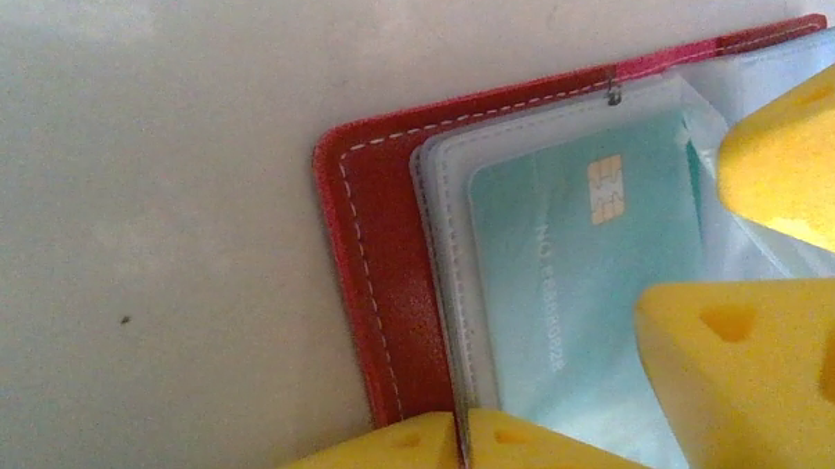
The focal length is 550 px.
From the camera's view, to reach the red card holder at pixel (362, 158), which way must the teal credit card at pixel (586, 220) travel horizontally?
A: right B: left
B: left
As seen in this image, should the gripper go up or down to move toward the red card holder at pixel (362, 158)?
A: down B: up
B: up
